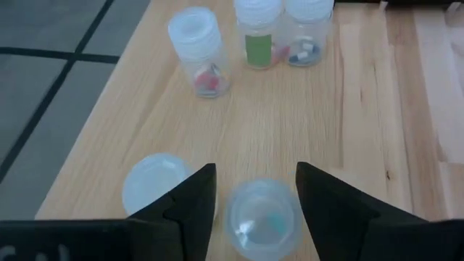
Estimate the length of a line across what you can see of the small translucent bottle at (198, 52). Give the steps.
Real size ≈ 3.3 cm
Edges: (180, 59), (223, 45)
Apparent size = √((223 - 180)² + (59 - 45)²) = 45 px
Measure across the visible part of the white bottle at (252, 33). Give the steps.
Real size ≈ 3.1 cm
Edges: (238, 34), (279, 33)
Apparent size = √((279 - 238)² + (34 - 33)²) = 41 px
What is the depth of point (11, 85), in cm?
149.4
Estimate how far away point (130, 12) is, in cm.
170.6
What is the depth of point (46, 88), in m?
1.445
